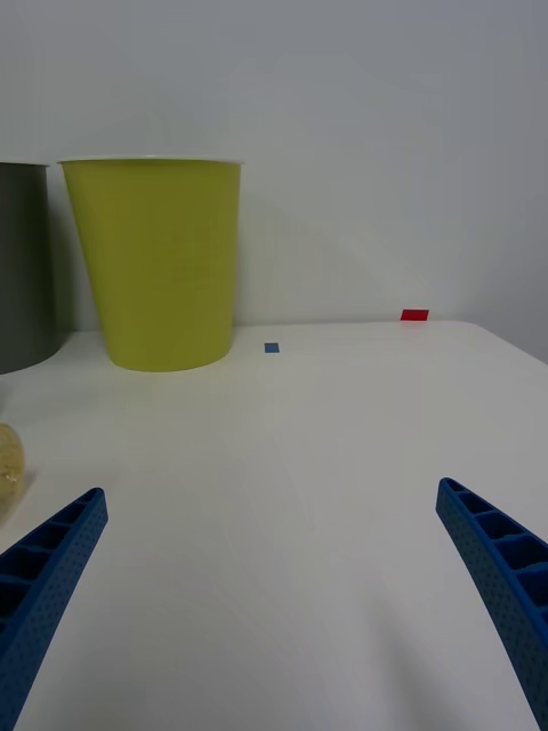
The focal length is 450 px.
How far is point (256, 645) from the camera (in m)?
0.21
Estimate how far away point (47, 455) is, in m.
0.37
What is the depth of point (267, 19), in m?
0.55
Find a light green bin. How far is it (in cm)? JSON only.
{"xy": [160, 262], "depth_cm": 47.2}
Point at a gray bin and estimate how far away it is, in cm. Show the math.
Location: (24, 268)
Edge pixels: (29, 165), (29, 364)
Apparent span = 364 - 165 = 199 px
Real span ≈ 22.8 cm
Depth = focal length × real span / apparent span = 450 × 22.8 / 199 = 51.6 cm
